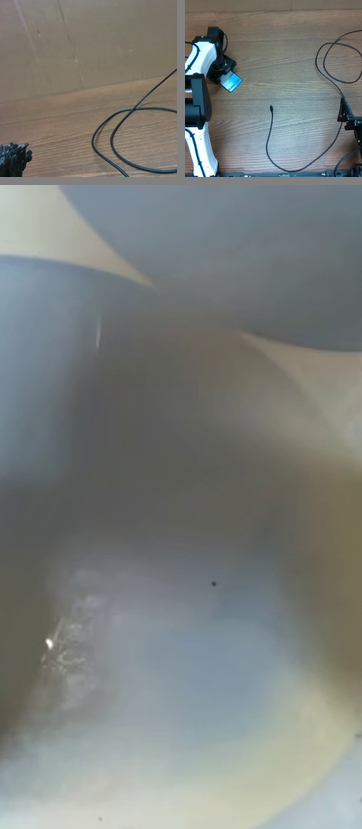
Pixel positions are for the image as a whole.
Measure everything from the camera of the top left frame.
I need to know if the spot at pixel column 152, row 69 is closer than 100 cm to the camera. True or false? True.
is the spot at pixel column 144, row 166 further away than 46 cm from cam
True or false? False.
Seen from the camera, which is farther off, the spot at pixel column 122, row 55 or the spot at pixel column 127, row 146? The spot at pixel column 122, row 55.
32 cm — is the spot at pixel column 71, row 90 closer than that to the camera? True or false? False.
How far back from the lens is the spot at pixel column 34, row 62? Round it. Roughly 67 cm.
